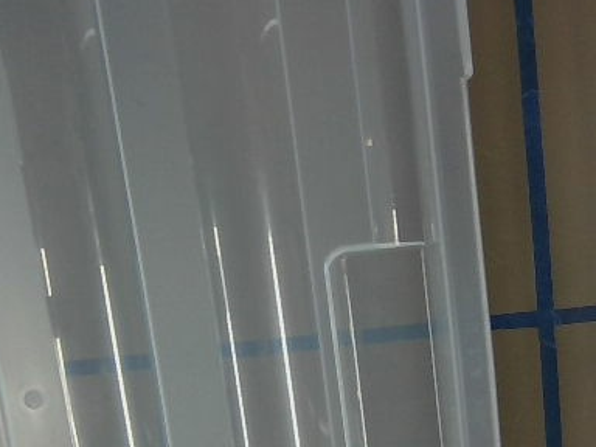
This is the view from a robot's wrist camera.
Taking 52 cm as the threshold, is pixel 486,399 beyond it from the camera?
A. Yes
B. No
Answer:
B
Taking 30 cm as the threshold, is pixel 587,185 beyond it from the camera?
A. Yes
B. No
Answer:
A
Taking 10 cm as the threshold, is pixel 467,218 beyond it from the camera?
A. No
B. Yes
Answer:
B
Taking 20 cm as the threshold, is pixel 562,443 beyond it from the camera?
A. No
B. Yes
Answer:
B
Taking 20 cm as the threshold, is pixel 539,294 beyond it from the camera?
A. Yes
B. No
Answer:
A
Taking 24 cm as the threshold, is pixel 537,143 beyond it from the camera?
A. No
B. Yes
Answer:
B
